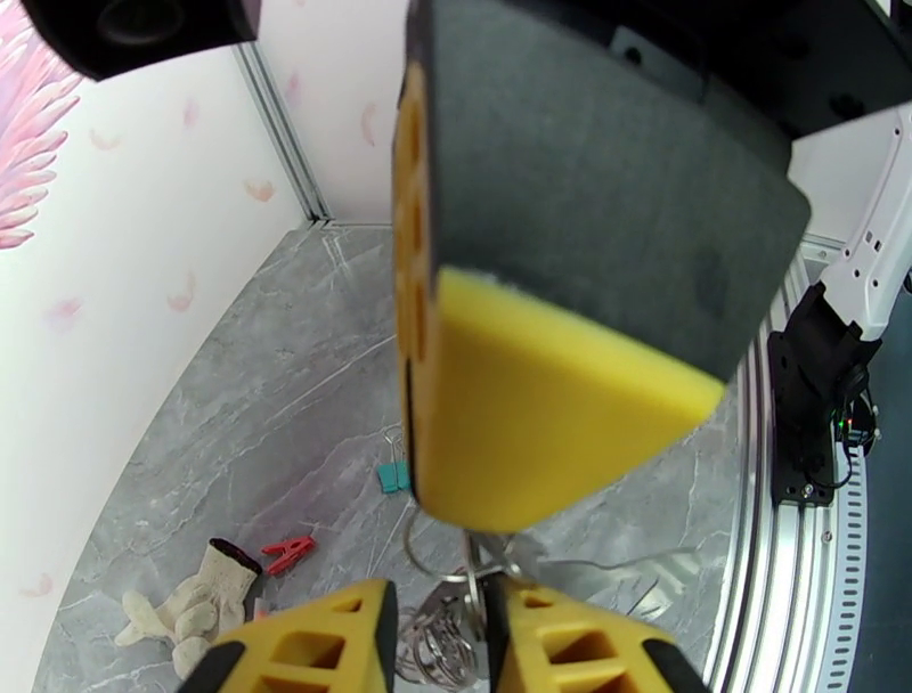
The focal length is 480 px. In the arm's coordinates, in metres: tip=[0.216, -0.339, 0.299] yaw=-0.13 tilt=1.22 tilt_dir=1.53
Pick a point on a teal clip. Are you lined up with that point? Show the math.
Teal clip: pixel (392, 473)
Spot straight below the gripper: (534, 667)
Offset right in the picture ≈ -0.118 m
Offset up in the picture ≈ 0.184 m
Picture right, in the arm's axes = (cos(yaw), sin(yaw)) = (cos(-0.13), sin(-0.13)) = (0.992, -0.130)
Picture up, in the arm's axes = (-sin(yaw), cos(yaw)) = (0.130, 0.992)
Move = offset right × picture right + offset up × picture up = -0.118 × (0.992, -0.130) + 0.184 × (0.130, 0.992) = (-0.093, 0.198) m
Goal = tip + move = (0.216, -0.339) + (-0.093, 0.198) = (0.123, -0.141) m
Length of the move = √((-0.093)² + 0.198²) = 0.219 m
Lined up (within 0.02 m)? 0.219 ≥ 0.02, so no
